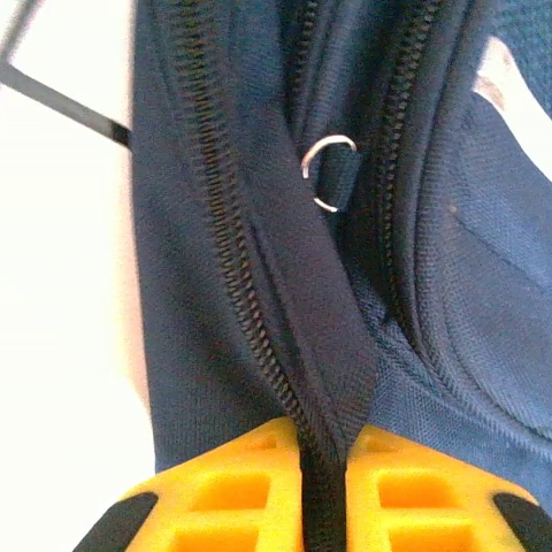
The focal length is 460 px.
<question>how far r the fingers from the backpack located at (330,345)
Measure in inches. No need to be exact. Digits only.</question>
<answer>1</answer>
